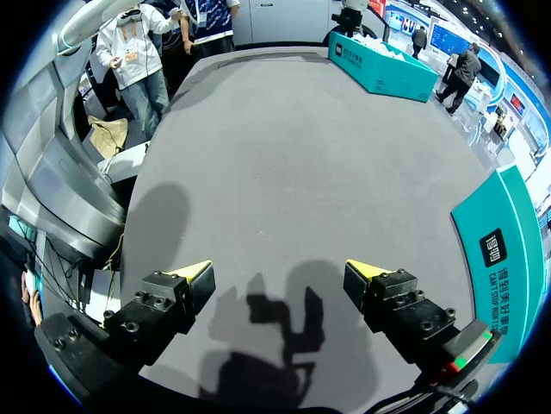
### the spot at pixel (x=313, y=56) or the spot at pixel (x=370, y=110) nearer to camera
The nearer one is the spot at pixel (x=370, y=110).

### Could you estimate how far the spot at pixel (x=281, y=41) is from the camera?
The camera is 1180 mm from the spot at pixel (x=281, y=41).

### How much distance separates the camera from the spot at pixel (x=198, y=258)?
Approximately 223 mm.

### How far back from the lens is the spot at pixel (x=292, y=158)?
Roughly 306 mm.

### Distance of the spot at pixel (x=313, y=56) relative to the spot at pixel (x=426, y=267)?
Somewhere around 868 mm.

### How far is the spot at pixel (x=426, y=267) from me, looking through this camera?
Looks like 197 mm.

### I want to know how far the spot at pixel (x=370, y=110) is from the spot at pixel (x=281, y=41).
It comes to 1430 mm.

